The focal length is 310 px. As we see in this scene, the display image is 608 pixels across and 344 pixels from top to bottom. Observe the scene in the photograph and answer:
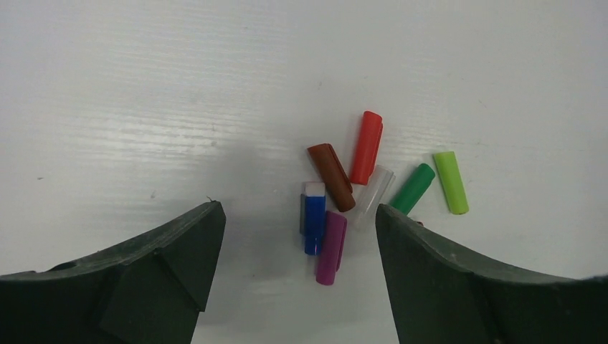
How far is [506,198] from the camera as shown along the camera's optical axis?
0.213m

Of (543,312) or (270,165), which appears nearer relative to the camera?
(543,312)

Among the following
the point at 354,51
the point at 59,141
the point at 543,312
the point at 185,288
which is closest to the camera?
the point at 543,312

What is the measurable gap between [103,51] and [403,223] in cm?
16.2

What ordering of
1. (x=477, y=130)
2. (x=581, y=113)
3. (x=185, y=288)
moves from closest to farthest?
(x=185, y=288)
(x=477, y=130)
(x=581, y=113)

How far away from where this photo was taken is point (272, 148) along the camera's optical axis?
174mm

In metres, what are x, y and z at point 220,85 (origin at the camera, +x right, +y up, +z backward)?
(-0.047, 0.048, -0.166)

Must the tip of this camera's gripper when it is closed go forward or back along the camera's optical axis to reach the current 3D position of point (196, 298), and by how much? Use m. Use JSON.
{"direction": "back", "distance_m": 0.034}

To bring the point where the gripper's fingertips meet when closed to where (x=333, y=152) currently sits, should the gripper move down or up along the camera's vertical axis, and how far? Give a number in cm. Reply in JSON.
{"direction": "up", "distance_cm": 3.0}

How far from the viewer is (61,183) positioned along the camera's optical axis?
0.151m

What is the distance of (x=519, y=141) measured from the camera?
213mm

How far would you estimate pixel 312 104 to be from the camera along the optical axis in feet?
0.586

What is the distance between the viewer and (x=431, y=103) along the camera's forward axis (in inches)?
7.73

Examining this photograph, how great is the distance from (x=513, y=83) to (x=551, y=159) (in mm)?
62

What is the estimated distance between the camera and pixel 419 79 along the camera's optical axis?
19.4cm

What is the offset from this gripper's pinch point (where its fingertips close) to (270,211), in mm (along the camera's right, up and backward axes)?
(-16, -4, -26)

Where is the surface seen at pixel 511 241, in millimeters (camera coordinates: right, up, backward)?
(142, -46, -215)

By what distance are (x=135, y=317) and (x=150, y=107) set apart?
0.115m

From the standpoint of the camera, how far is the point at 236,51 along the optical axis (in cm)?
16.7

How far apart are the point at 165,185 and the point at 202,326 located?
0.079 metres

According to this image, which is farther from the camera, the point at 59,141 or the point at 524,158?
the point at 524,158

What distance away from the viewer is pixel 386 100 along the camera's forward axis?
0.189 metres

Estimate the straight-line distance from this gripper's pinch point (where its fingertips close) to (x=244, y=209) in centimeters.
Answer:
3.8

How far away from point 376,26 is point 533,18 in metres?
0.118

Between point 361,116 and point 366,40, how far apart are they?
0.045 metres

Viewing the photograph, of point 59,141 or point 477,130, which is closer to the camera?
point 59,141

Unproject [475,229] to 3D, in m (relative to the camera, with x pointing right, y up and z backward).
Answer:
(0.112, -0.036, -0.207)
